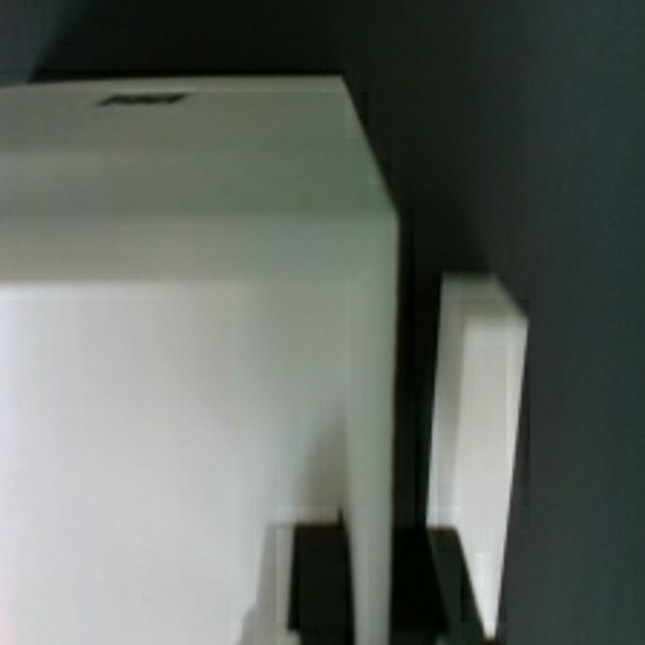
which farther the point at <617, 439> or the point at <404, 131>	the point at <617, 439>
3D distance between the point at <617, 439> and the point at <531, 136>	3 inches
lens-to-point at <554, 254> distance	7 inches
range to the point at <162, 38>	6 inches
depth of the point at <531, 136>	7 inches
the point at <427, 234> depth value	7 inches
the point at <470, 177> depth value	7 inches
